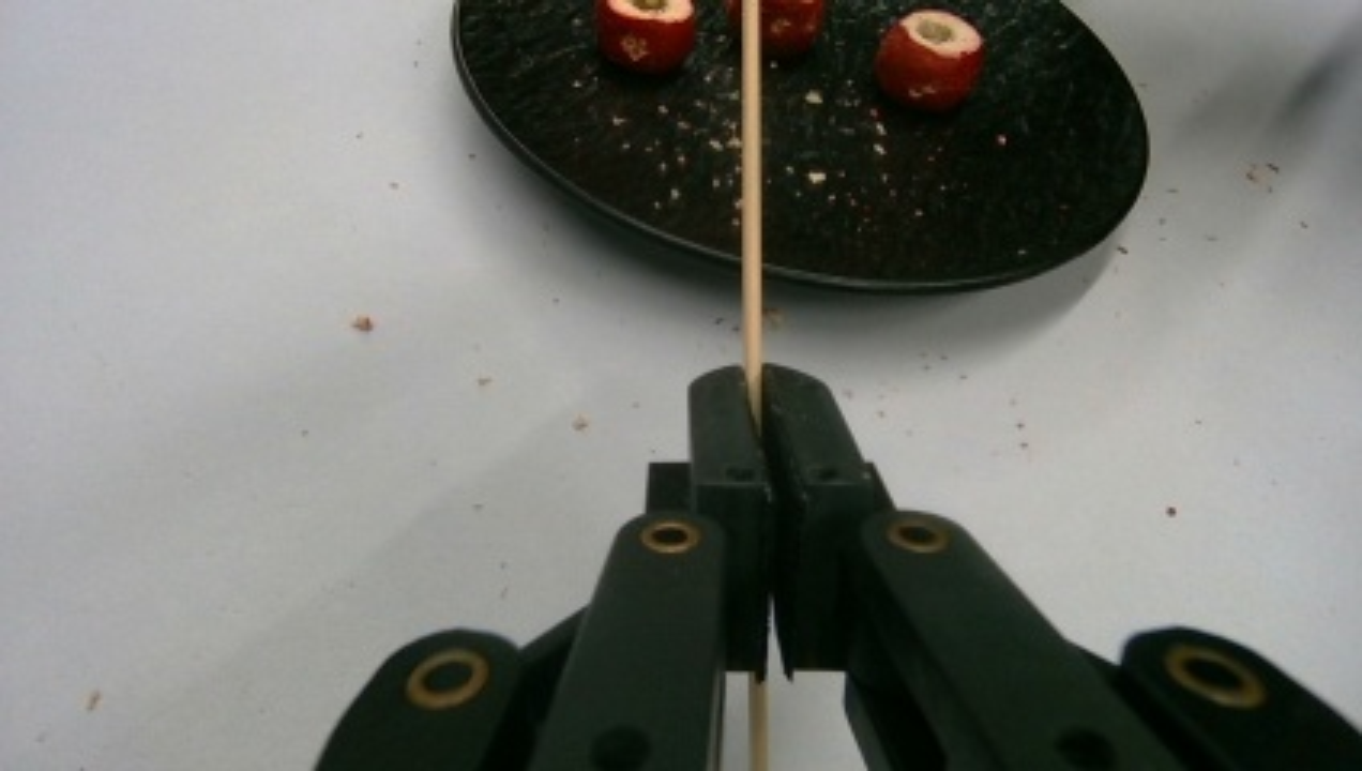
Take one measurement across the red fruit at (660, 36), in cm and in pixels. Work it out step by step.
Actual size ≈ 2.9 cm
Opposite edges: (599, 36), (695, 36)
Apparent size = 695 - 599 = 96 px
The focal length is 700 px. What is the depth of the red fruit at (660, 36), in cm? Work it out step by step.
Distance from the camera = focal length * actual size / apparent size = 700 * 2.9 / 96 = 21.1 cm
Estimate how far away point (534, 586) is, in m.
0.131
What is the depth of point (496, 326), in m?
0.164
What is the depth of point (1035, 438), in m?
0.164
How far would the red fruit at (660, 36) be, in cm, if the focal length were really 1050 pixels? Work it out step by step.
Distance from the camera = focal length * actual size / apparent size = 1050 * 2.9 / 96 = 31.7 cm
